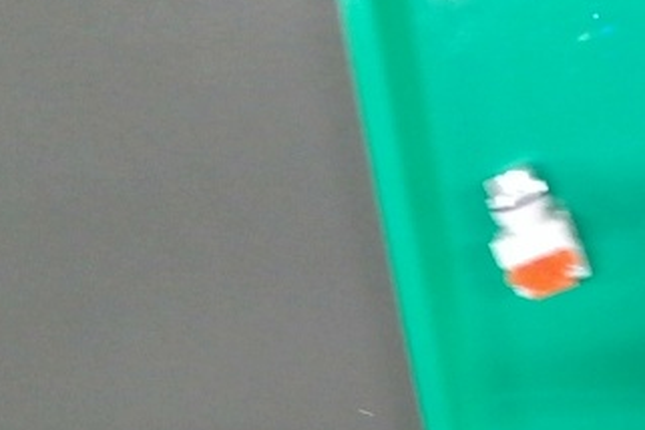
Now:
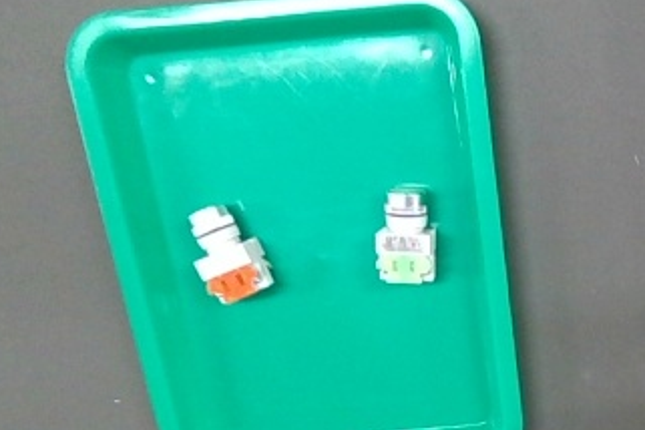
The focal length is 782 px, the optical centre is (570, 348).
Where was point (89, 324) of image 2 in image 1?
[338, 318]
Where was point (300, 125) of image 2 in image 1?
[640, 50]
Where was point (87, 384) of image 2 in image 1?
[332, 392]
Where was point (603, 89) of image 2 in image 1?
out of view
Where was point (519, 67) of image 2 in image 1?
out of view
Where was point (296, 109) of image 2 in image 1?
[636, 27]
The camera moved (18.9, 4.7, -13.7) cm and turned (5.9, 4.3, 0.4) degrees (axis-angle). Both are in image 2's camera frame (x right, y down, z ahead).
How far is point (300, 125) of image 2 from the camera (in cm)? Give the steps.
Match in image 1: (640, 50)
Lens distortion: small
Without the rotation = (640, 50) rotated by (-5.9, -4.3, -0.4) degrees = (578, 140)
Parallax in x = 578 - 300 = 278 px
Pixels from centre = 578 - 570 = 8 px
Depth = (focal length * move right - pixels from centre * move ahead) / parallax = (782 * 18.9 - 8 * (-13.7)) / 278 = (14779.8 - (-109.6)) / 278 = 14889.4 / 278 = 53.6 cm
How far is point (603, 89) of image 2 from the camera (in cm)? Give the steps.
Match in image 1: out of view, so can't triangulate
Depth ≈ 52.8 cm
